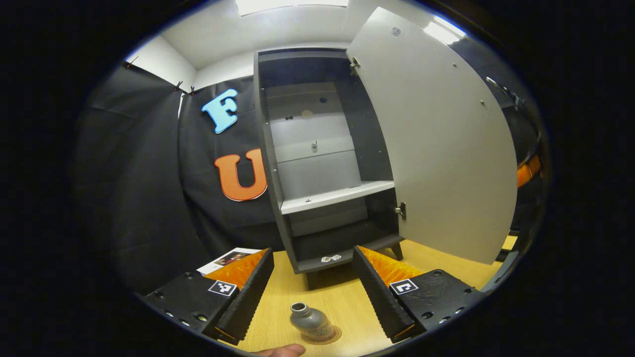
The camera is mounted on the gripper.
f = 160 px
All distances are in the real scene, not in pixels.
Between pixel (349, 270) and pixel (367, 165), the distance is 46 cm.
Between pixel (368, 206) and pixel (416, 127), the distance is 43 cm.
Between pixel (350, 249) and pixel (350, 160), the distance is 42 cm.
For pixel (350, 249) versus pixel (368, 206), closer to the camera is pixel (350, 249).
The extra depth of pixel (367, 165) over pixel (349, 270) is 12 cm.
